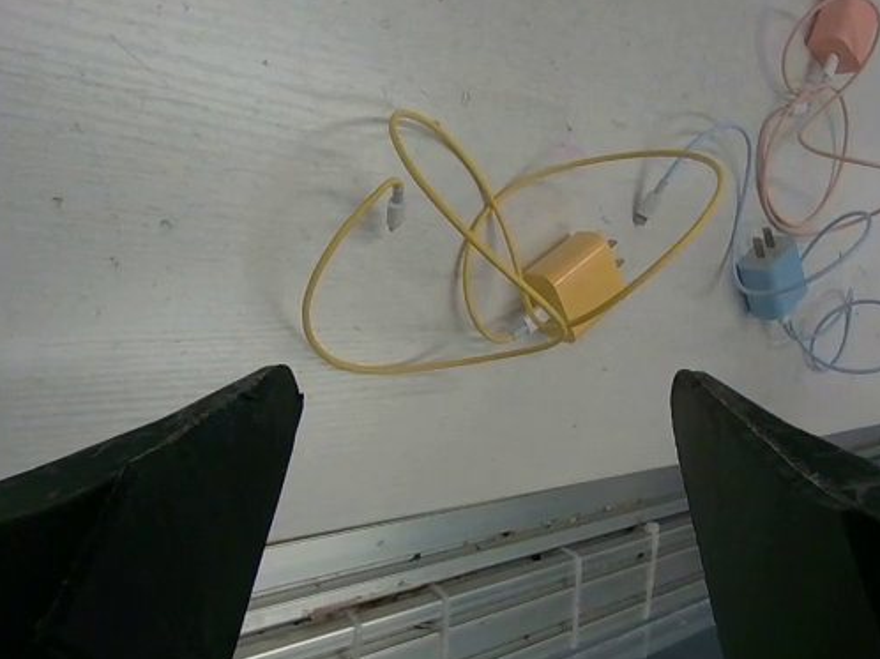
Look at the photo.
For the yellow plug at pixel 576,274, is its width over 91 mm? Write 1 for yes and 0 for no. 0
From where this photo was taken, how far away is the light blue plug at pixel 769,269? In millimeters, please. I'd estimate 457 mm.
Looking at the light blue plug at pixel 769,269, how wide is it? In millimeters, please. That'd be about 42 mm.
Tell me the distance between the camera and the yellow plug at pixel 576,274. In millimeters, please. The camera is 351 mm from the yellow plug at pixel 576,274.
